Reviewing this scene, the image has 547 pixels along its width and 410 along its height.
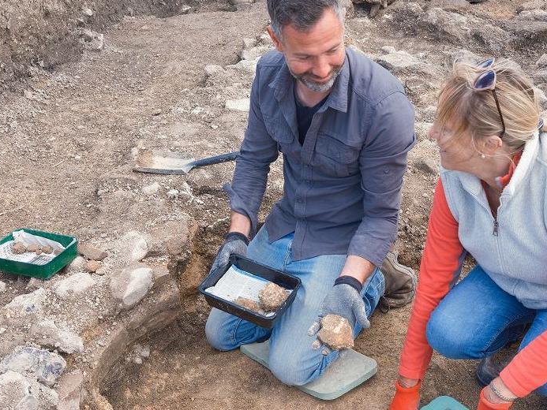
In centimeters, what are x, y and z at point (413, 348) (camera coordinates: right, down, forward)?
(51, 53, 241)

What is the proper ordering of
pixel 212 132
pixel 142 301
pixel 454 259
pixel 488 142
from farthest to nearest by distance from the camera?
1. pixel 212 132
2. pixel 142 301
3. pixel 454 259
4. pixel 488 142

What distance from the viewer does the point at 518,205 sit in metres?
2.11

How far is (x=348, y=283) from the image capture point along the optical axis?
2.63 metres

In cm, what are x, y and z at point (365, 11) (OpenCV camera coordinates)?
(95, -200, 683)

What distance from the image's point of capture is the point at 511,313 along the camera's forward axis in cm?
250

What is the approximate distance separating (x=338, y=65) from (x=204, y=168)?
147 cm

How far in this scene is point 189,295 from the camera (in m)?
3.40

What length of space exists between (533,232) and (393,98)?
2.59 feet

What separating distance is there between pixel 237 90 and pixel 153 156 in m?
1.05

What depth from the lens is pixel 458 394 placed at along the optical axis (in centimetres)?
277

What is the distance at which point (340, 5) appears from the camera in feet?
7.94

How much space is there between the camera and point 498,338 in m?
2.52

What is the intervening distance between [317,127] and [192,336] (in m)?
1.29

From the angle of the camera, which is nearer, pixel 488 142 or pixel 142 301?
pixel 488 142

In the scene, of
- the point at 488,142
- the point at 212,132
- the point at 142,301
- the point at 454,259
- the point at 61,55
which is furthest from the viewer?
the point at 61,55

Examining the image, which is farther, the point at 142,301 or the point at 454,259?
the point at 142,301

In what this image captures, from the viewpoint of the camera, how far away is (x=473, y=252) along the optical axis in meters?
2.38

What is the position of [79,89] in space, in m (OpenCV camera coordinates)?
(-1.45, -0.86, 5.03)

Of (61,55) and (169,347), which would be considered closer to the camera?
(169,347)

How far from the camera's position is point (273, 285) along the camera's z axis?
2827 millimetres

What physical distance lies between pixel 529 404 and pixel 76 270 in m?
2.00

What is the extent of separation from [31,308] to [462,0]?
218 inches
